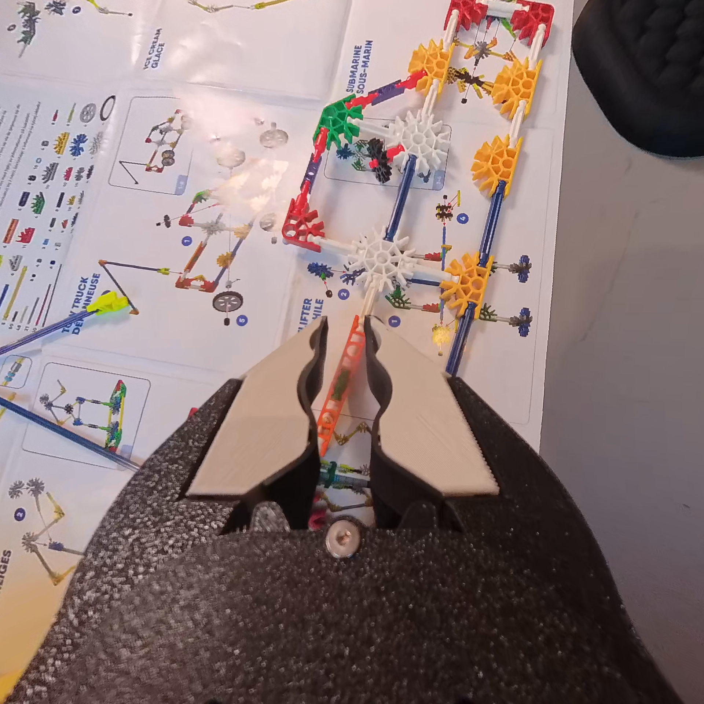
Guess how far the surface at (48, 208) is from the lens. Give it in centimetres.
19.7 centimetres
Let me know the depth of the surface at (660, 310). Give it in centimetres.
15.7 centimetres
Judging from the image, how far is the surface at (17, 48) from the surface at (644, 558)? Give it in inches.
20.1 inches
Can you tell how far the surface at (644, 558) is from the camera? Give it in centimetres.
13.9 centimetres
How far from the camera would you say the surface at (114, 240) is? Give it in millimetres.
188 millimetres
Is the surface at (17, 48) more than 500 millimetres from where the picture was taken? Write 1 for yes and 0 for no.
0
